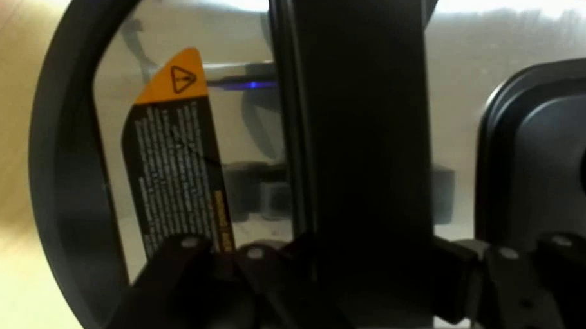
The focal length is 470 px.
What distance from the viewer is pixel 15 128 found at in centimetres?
42.4

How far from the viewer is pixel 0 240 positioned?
0.446m

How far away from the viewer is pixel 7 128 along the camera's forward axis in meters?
0.423

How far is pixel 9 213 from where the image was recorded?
441 mm

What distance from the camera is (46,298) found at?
463 millimetres

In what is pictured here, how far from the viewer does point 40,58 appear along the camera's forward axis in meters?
0.413

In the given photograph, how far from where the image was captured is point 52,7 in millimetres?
405

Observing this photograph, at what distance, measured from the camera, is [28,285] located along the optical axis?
0.458 m

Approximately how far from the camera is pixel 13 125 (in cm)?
42.3

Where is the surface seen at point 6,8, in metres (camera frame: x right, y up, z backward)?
(-0.248, 0.136, -0.403)
